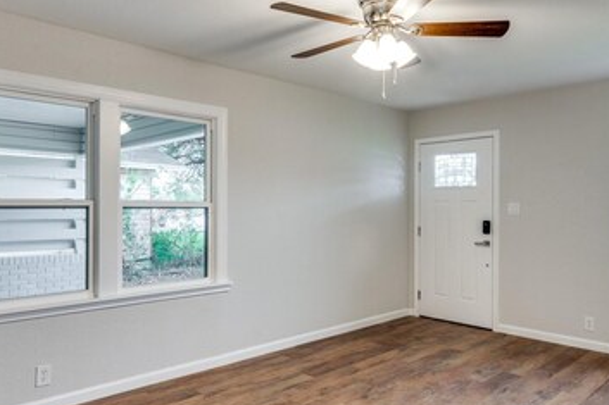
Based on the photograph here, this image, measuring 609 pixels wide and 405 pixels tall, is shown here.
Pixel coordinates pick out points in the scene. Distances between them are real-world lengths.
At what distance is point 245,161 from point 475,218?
2.54 meters

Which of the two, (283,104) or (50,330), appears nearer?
(50,330)

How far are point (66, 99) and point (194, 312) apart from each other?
1.78 meters

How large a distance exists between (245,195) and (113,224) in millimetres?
1128

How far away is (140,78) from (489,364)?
350 cm

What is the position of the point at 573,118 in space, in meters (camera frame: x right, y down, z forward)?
(2.47, -0.77, 4.41)

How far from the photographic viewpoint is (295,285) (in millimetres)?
4554

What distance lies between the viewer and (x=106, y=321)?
3407 mm

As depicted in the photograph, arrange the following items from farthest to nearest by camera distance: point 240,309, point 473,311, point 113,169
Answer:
point 473,311, point 240,309, point 113,169

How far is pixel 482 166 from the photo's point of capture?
5.06 metres

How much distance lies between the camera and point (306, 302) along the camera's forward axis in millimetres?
4638

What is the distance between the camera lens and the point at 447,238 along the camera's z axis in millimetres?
5357

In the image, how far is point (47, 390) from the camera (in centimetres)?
314

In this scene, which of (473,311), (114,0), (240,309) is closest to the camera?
(114,0)

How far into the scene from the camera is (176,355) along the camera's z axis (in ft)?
12.3

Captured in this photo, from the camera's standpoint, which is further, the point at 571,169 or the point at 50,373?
the point at 571,169

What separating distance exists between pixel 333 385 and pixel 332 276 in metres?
1.47

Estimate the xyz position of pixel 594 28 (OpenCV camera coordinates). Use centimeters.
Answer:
(182, -108, 302)

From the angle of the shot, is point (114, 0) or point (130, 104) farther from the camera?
point (130, 104)

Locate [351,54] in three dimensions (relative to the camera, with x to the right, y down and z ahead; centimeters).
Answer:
(36, -110, 366)

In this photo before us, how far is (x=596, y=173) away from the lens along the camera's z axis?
4.26 metres

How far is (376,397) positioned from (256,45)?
2.58 meters

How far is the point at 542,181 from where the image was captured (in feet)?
15.1
